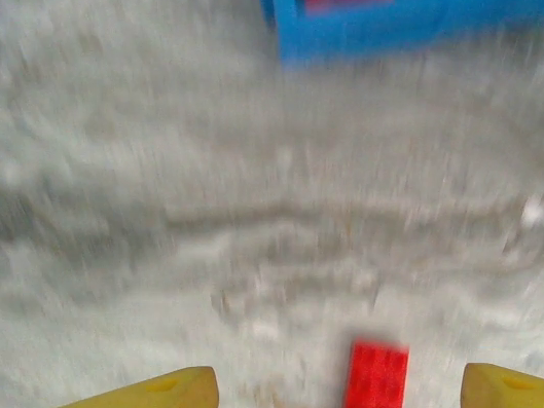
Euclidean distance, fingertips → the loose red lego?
~146mm
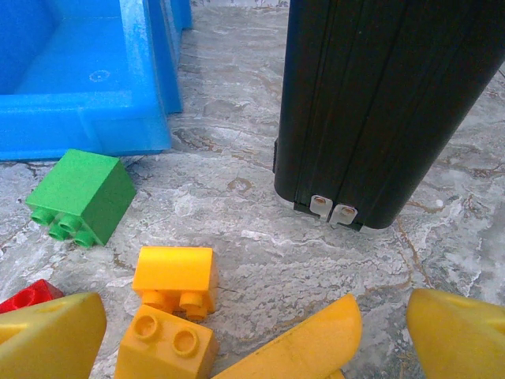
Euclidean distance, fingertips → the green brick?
~111mm
